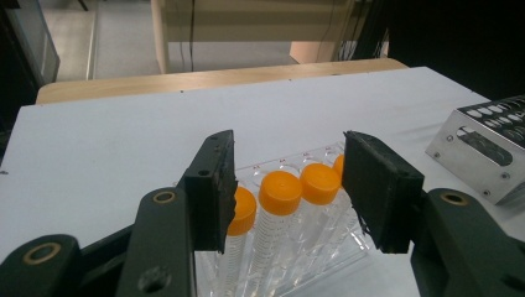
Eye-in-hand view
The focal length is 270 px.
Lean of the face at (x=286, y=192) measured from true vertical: 88 degrees
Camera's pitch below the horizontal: 40 degrees
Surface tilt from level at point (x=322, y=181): 5 degrees
